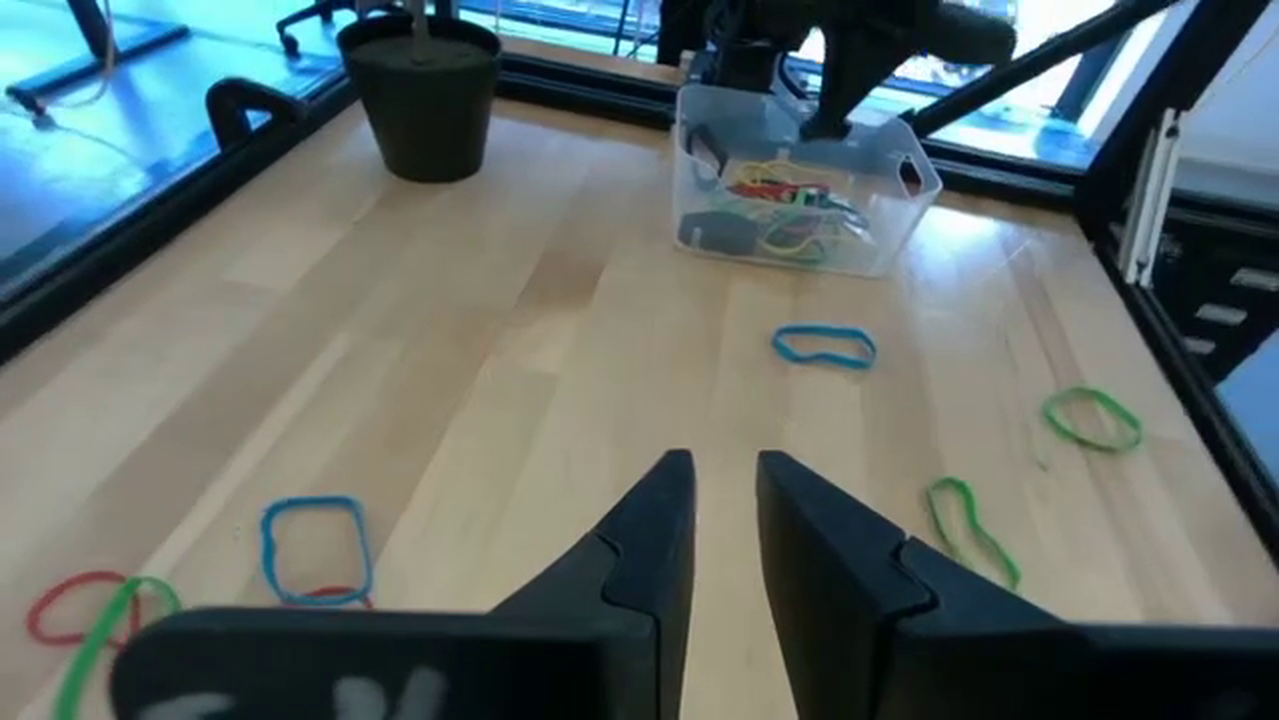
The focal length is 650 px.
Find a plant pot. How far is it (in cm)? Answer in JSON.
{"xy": [428, 97], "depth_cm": 47.4}
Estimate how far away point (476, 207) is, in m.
0.519
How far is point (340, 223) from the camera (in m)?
0.483
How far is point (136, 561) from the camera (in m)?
0.286
